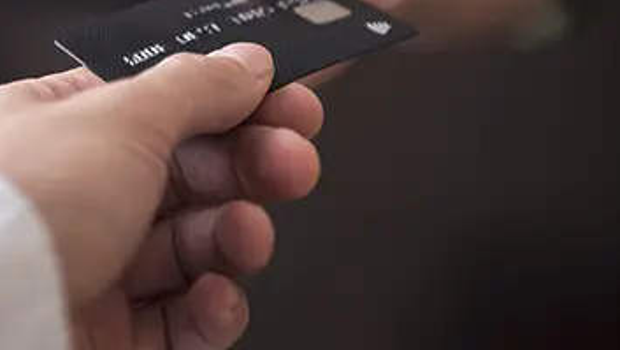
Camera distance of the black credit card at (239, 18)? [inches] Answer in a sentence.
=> The z-distance from the camera to the black credit card at (239, 18) is 20.5 in.
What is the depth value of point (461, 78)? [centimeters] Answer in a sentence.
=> Looking through the camera, point (461, 78) is about 70.2 cm away.
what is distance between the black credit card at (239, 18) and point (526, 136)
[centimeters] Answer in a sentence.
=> The black credit card at (239, 18) and point (526, 136) are 18.2 cm apart.
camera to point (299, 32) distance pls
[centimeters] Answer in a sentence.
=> From where the picture was taken, point (299, 32) is about 51.6 cm away.
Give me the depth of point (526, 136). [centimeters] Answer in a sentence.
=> Point (526, 136) has a depth from the camera of 67.2 cm.
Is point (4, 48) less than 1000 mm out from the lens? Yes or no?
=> yes
